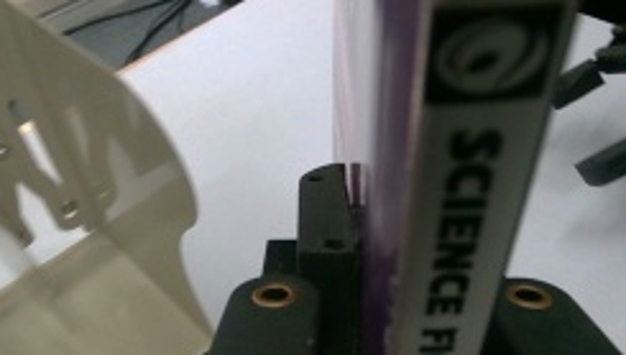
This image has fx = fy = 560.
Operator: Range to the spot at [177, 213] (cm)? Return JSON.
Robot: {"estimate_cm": 24.7}
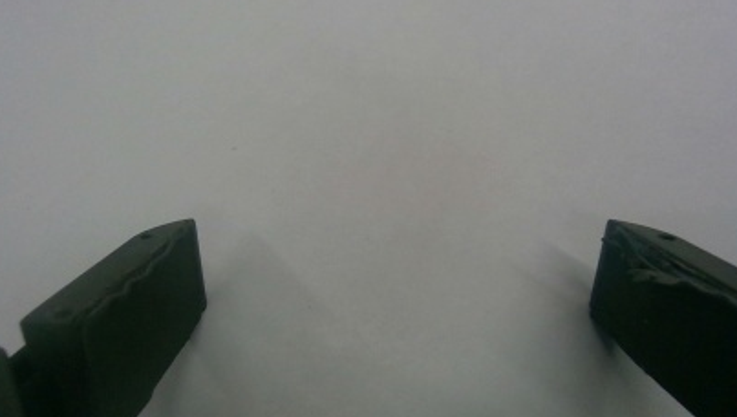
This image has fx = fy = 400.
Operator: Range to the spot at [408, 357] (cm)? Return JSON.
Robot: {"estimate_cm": 9.2}
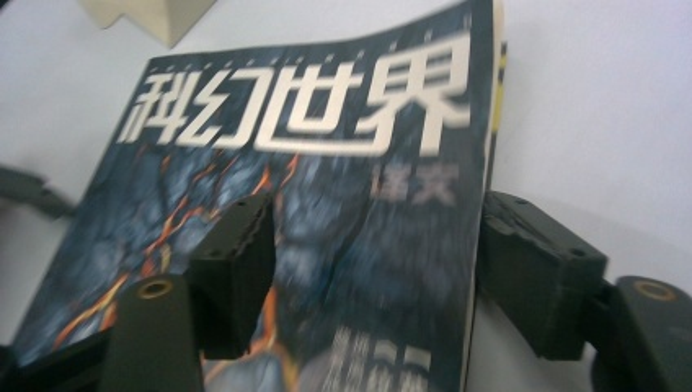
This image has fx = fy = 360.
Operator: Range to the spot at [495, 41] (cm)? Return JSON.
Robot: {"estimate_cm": 11.5}
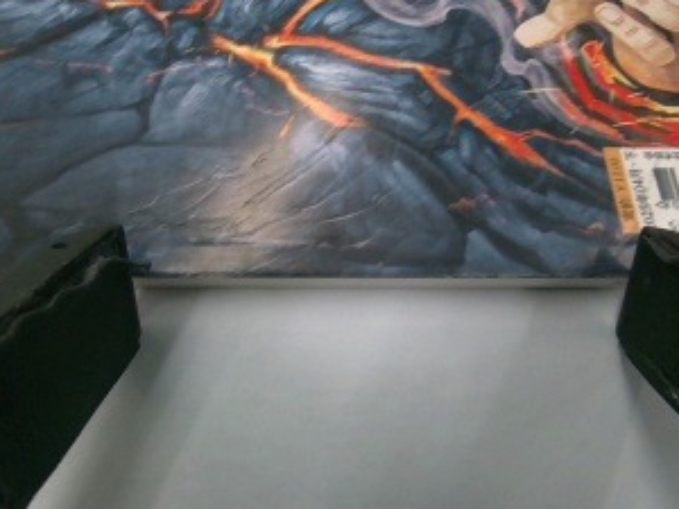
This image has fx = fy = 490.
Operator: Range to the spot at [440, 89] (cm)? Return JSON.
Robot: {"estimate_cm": 10.9}
